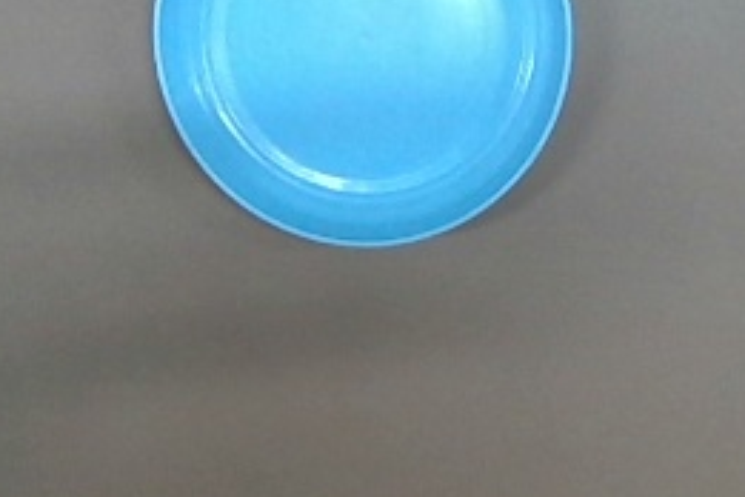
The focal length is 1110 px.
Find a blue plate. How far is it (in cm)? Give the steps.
Location: (366, 9)
Endpoints: (155, 34), (572, 34)
Apparent size = 572 − 155 = 417 px
True size ≈ 19.7 cm
Distance = focal length × true size / apparent size = 1110 × 19.7 / 417 = 52.4 cm
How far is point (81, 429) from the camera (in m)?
0.606
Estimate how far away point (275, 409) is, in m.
0.597
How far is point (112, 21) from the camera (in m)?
0.546
